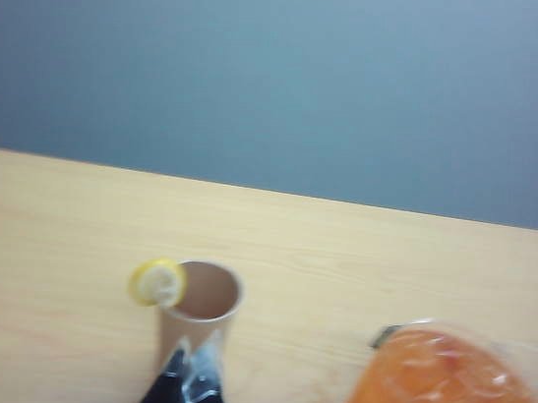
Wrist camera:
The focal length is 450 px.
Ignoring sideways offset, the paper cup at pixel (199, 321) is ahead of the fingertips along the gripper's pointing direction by 184 millimetres.
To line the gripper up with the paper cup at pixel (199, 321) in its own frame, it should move 17 millimetres to the left and 174 millimetres down.
